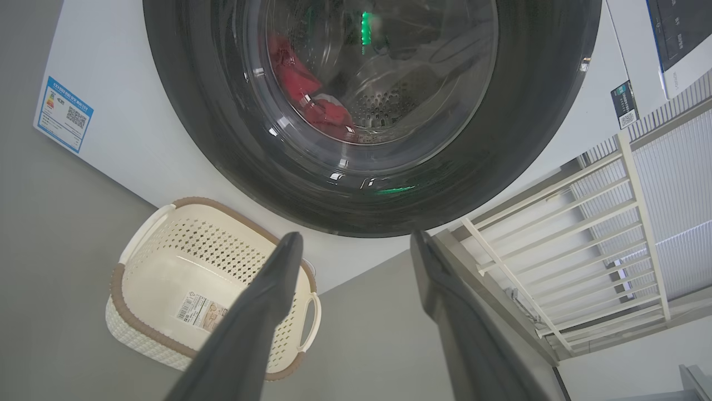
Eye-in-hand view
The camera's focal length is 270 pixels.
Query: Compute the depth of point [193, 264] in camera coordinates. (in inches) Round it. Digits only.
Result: 19
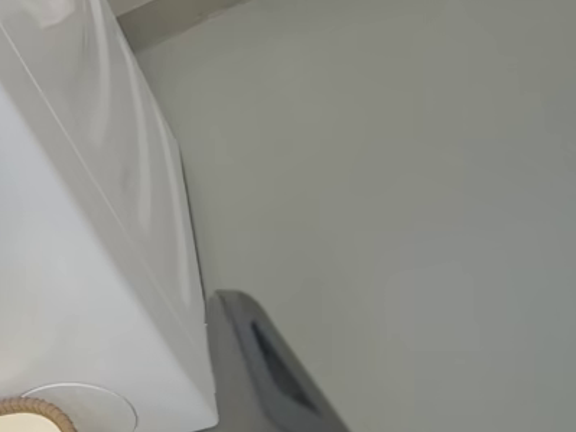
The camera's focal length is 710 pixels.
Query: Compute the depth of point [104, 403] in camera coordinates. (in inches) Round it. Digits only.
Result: 21
